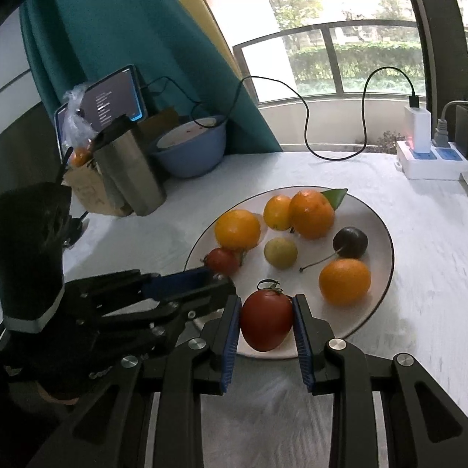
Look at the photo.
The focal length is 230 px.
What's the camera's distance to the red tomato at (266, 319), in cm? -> 10.6 cm
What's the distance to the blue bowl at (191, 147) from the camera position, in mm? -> 333 mm
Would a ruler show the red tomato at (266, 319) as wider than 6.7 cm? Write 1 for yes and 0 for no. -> 0
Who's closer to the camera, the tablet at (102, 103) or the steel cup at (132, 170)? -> The steel cup
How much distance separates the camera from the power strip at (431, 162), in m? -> 0.215 m
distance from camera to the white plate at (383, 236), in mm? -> 162 mm
